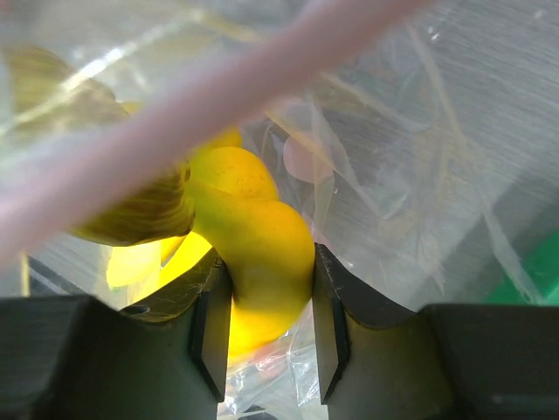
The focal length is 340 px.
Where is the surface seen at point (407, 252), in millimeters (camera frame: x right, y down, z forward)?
(86, 29, 231)

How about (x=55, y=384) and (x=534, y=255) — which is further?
(x=534, y=255)

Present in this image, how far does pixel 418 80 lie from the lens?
0.654ft

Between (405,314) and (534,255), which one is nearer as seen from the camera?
(405,314)

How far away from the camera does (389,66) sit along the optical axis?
20.2cm

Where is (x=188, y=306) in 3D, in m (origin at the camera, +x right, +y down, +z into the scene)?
(-0.021, 0.022, 0.077)

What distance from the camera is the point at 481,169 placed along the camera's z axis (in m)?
0.203

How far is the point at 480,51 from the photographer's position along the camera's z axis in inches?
7.33

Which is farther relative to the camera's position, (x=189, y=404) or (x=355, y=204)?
(x=355, y=204)

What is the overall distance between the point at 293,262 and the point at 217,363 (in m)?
0.041

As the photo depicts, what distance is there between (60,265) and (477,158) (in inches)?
15.03

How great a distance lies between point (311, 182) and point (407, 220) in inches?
2.71

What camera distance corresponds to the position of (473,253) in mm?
218

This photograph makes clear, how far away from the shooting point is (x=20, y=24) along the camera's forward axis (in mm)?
272

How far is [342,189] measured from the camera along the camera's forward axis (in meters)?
0.232

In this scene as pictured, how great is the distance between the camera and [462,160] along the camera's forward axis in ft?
0.672

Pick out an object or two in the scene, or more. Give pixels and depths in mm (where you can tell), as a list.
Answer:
- pink zip strip (218, 96)
- banana (263, 249): 119 mm

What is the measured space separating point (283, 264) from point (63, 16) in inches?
10.81
